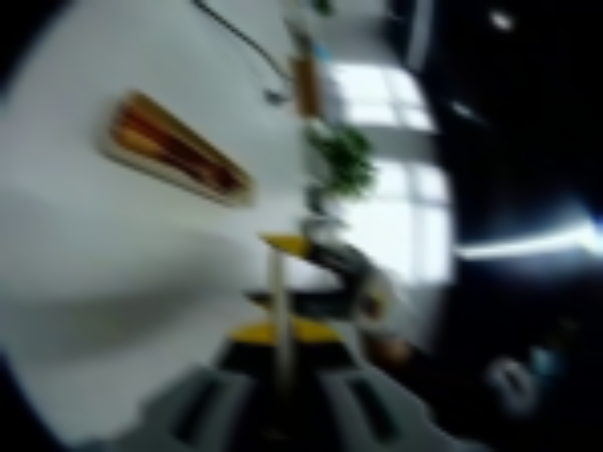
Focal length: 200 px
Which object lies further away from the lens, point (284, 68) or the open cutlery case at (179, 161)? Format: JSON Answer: {"answer": "point (284, 68)"}
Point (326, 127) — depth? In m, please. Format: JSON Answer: {"answer_m": 0.867}
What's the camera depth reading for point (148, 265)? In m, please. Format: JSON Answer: {"answer_m": 0.139}
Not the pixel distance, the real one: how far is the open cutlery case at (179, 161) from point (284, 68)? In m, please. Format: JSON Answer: {"answer_m": 0.586}
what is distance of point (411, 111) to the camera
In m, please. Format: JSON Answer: {"answer_m": 2.296}
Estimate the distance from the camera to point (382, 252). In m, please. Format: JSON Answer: {"answer_m": 2.221}
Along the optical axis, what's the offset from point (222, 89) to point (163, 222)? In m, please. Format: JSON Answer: {"answer_m": -0.069}
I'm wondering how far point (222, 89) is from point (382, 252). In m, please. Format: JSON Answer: {"answer_m": 2.347}
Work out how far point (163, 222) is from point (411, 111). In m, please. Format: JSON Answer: {"answer_m": 3.380}
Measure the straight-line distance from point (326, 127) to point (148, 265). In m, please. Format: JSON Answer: {"answer_m": 0.937}
